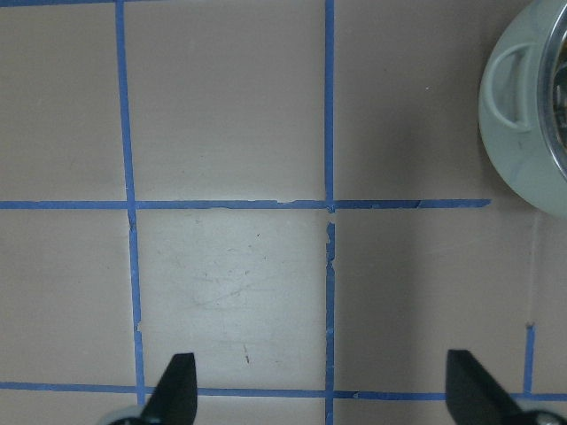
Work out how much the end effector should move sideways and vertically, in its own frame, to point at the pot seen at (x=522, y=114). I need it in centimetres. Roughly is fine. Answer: Right: 18 centimetres and up: 12 centimetres
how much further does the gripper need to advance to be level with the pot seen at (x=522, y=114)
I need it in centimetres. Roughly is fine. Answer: 20 centimetres
